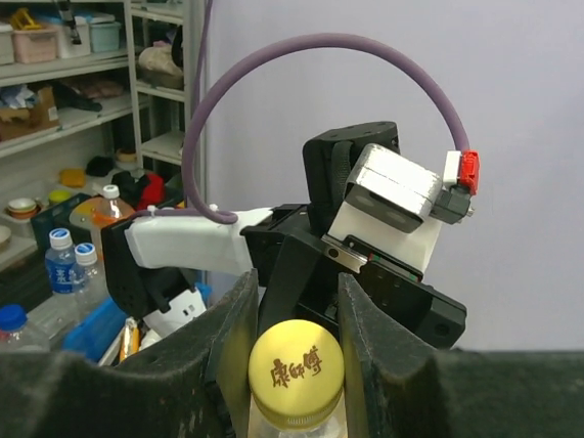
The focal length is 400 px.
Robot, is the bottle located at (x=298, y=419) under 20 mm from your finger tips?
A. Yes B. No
B
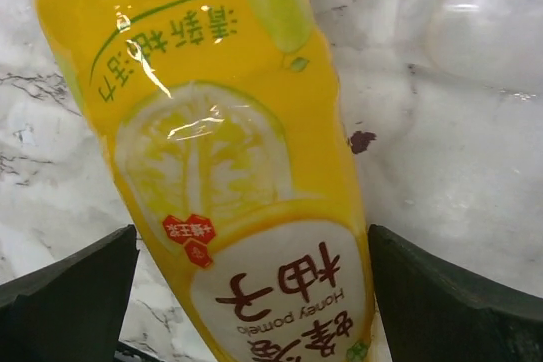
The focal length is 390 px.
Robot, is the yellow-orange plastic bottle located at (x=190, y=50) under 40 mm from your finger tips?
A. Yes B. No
B
